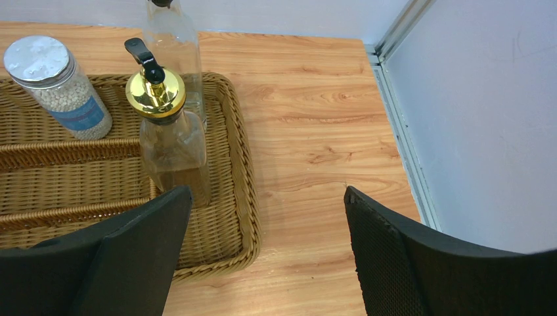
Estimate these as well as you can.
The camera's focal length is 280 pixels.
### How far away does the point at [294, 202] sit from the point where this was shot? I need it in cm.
45.1

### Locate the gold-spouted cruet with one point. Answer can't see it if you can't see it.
[167, 125]

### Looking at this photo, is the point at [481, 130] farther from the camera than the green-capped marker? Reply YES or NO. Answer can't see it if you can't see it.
can't see it

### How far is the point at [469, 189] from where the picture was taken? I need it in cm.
48.5

